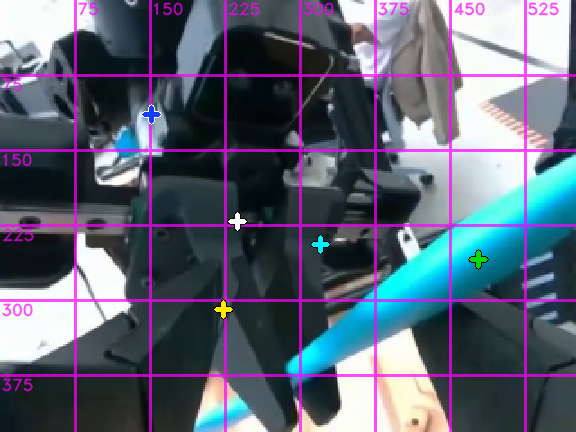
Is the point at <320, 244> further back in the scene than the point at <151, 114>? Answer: no
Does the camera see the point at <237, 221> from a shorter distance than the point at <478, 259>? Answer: no
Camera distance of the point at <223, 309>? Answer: 122 millimeters
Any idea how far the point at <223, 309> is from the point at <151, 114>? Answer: 104 millimeters
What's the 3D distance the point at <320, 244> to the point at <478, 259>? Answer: 81 millimeters
